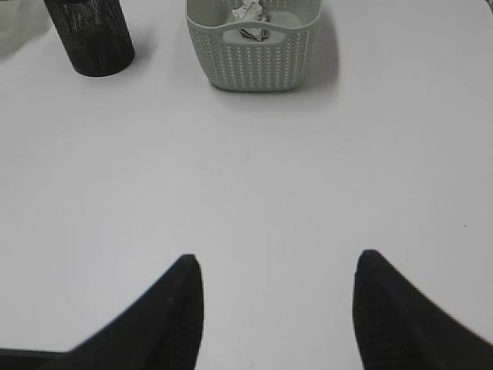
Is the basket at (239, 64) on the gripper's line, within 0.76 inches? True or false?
False
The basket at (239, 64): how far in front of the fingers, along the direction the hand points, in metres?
Still 0.389 metres.
